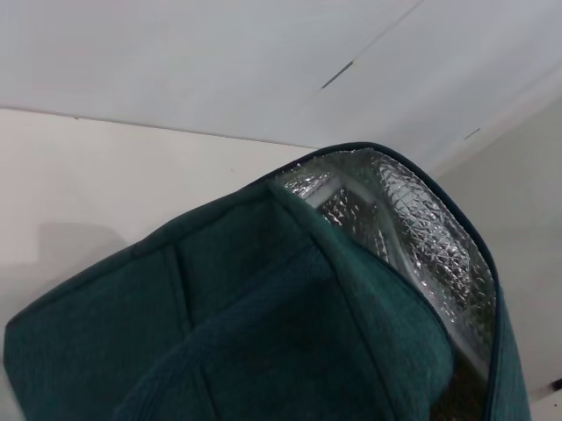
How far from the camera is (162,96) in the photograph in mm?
472

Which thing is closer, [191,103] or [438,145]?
[191,103]

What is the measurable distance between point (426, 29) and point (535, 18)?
25.8 centimetres

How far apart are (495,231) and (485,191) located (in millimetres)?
124

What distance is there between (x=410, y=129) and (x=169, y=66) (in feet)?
2.069

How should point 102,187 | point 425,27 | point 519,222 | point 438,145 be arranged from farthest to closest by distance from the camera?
point 519,222
point 438,145
point 425,27
point 102,187

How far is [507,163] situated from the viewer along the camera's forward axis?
157.0 cm

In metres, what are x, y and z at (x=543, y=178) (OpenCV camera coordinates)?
(0.759, -0.099, 1.531)

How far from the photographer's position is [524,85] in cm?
111.7

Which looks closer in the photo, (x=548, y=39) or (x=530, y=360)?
(x=548, y=39)

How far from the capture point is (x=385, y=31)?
1.882 feet

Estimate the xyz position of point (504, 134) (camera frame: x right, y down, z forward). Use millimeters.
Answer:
(659, -226, 1550)

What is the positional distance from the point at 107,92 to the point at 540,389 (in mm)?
1607

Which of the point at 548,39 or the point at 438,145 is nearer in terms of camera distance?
the point at 548,39

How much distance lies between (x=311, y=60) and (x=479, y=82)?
48.9 centimetres

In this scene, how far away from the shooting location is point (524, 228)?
1.567 metres

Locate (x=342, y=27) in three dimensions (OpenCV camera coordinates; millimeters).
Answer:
(65, -181, 523)

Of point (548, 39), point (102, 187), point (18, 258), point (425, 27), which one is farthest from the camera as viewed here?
point (548, 39)

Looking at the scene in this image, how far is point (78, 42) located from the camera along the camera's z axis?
0.361 metres

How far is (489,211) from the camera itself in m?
1.605

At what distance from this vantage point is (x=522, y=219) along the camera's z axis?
156.8cm

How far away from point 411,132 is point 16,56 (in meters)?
0.768

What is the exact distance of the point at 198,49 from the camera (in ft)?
1.432
